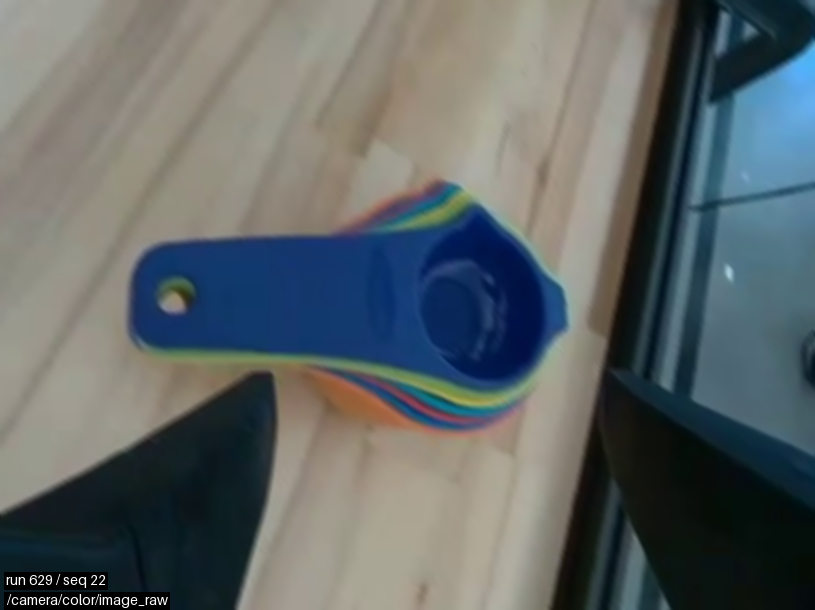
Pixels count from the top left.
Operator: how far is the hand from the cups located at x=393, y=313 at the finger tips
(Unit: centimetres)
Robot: 7.3 centimetres
